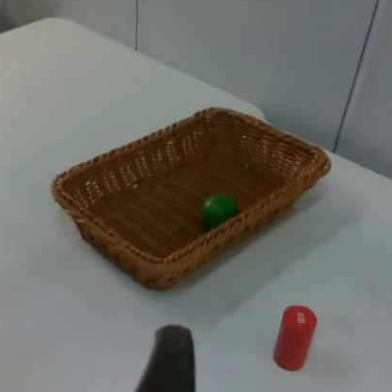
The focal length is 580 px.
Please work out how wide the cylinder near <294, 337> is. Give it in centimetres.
Approximately 2.8 cm.

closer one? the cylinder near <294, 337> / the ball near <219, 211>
The cylinder.

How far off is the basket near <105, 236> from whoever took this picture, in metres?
Approximately 0.582 m.

